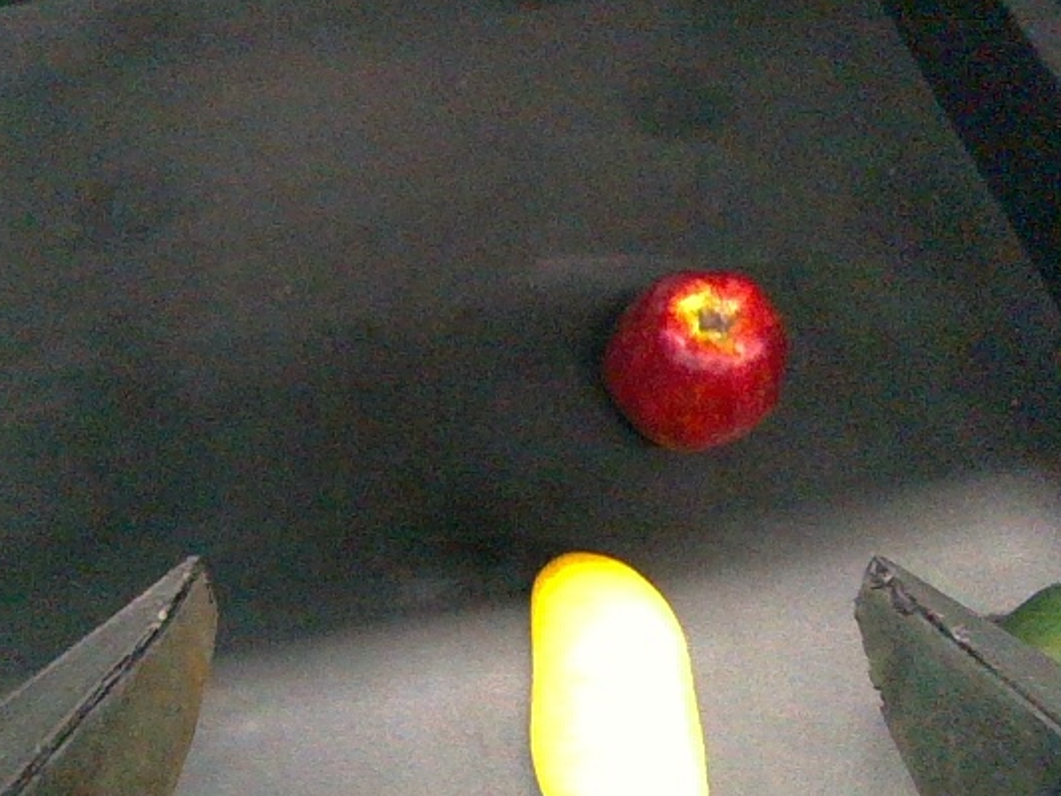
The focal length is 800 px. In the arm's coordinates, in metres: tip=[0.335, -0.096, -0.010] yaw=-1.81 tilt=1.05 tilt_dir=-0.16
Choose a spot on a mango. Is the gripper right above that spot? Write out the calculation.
Mango: at (618, 711)
Spot straight below the gripper: (549, 753)
Gap right in the image: about 0.025 m
Gap up in the image: about 0.013 m
Image right, in the arm's axes = (cos(yaw), sin(yaw)) = (cos(-1.81), sin(-1.81)) = (-0.237, -0.972)
Image up, in the arm's axes = (-sin(yaw), cos(yaw)) = (0.972, -0.237)
Move = gap right * image right + gap up * image up = 0.025 * (-0.237, -0.972) + 0.013 * (0.972, -0.237) = (0.007, -0.027) m
New position = tip + move = (0.335, -0.096) + (0.007, -0.027) = (0.342, -0.123) m
Distance to move = sqrt(0.007^2 + (-0.027)^2) = 0.028 m
Lined up (within 0.02 m)? 0.028 >= 0.02, so no
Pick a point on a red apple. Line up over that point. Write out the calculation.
Red apple: at (697, 357)
Spot straight below the gripper: (549, 753)
Gap right in the image: about 0.063 m
Gap up in the image: about 0.137 m
Image right, in the arm's axes = (cos(yaw), sin(yaw)) = (cos(-1.81), sin(-1.81)) = (-0.237, -0.972)
Image up, in the arm's axes = (-sin(yaw), cos(yaw)) = (0.972, -0.237)
Move = gap right * image right + gap up * image up = 0.063 * (-0.237, -0.972) + 0.137 * (0.972, -0.237) = (0.118, -0.094) m
New position = tip + move = (0.335, -0.096) + (0.118, -0.094) = (0.453, -0.190) m
Distance to move = sqrt(0.118^2 + (-0.094)^2) = 0.151 m
Lined up to begin with (within 0.02 m)? 0.151 >= 0.02, so no
